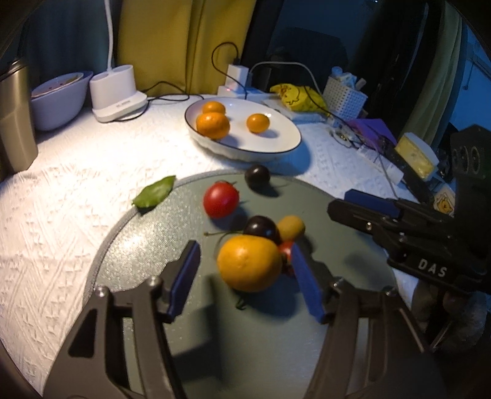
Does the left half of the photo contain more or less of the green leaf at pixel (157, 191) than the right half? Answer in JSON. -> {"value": "more"}
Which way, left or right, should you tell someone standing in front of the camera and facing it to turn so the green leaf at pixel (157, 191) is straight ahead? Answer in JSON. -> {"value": "right"}
